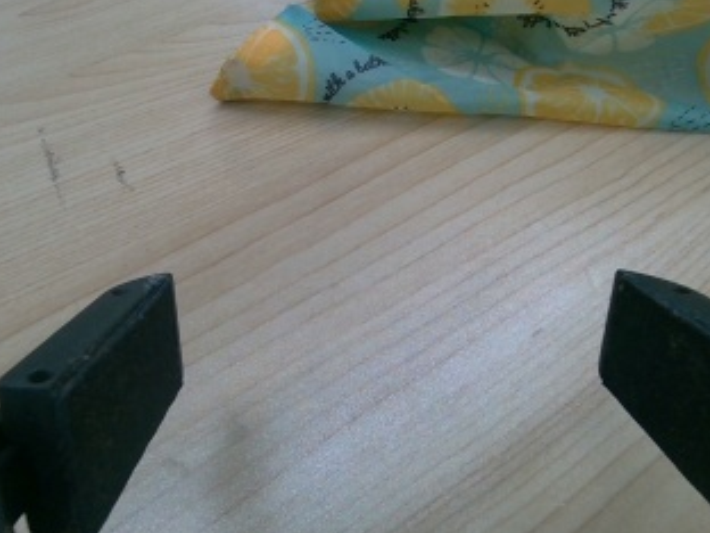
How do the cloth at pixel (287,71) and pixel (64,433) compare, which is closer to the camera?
Pixel (64,433)
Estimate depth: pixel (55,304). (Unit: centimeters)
14.5 centimeters
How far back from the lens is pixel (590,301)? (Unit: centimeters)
14.6 centimeters
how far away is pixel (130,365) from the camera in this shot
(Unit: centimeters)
7.7 centimeters
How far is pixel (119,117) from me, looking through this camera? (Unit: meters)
0.185 meters
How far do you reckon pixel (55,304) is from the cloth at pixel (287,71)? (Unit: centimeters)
10.5 centimeters
